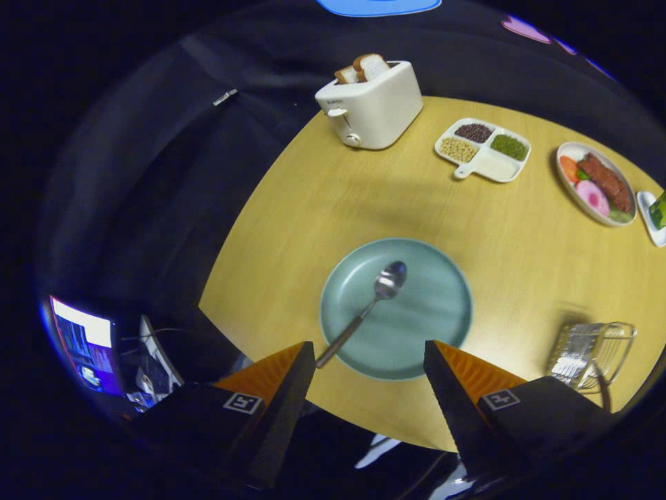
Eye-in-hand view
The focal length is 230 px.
Compute the depth of the surface at (x=438, y=298) in camera coordinates.
Answer: Around 26.3 cm
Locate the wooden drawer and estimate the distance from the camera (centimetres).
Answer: No wooden drawer in view
Work out how far the surface at (x=499, y=132) is from the camera's viewpoint.
Answer: Around 29.4 cm
Can you tell how far the table at (x=309, y=208) is from the camera?
Answer: Around 42.6 cm
